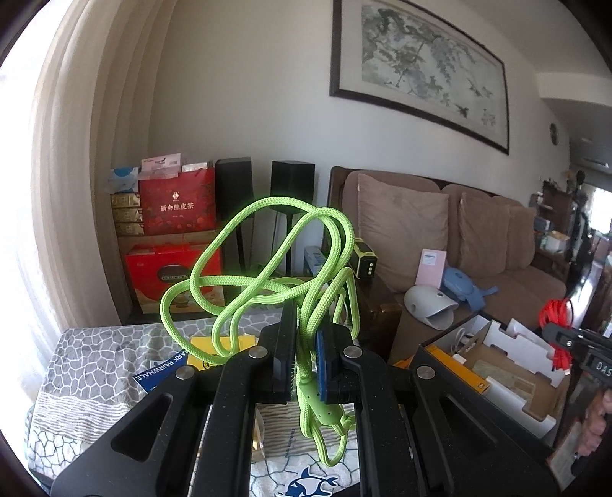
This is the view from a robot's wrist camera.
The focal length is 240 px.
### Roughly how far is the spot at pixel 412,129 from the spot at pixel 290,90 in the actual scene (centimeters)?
73.2 centimeters

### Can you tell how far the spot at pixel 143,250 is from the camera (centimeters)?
63.3 centimeters

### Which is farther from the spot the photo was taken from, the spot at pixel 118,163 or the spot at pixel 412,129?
the spot at pixel 412,129

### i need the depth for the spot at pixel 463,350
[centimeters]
32.9 centimeters

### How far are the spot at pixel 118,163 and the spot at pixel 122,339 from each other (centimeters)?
65.5 centimeters

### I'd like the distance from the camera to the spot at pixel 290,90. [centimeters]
98.3 centimeters

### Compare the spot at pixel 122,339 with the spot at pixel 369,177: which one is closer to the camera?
the spot at pixel 122,339

